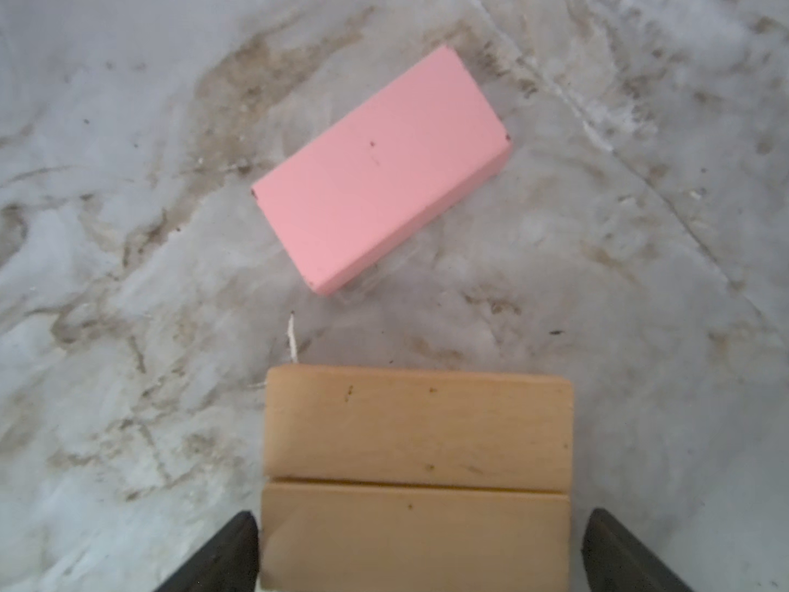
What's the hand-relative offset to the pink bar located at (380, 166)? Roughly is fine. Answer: 0 in to the left; 3 in up; 1 in forward
